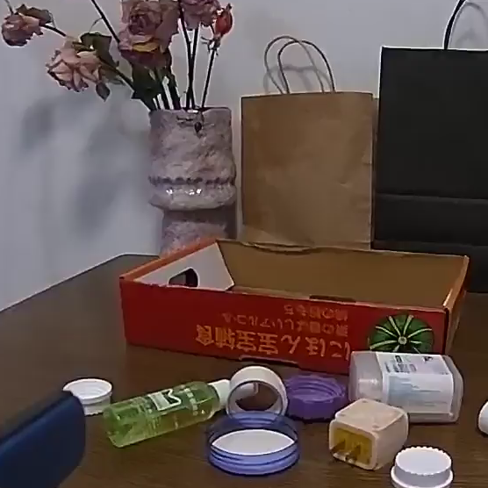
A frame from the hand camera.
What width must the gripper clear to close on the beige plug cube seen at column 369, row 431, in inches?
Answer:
Roughly 2.1 inches
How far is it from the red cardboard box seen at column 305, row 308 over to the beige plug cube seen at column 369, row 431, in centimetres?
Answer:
Roughly 18.1 centimetres
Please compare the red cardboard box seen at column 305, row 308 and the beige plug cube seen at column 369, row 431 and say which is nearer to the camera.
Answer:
The beige plug cube
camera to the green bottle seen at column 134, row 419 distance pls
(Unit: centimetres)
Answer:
Roughly 44.6 centimetres
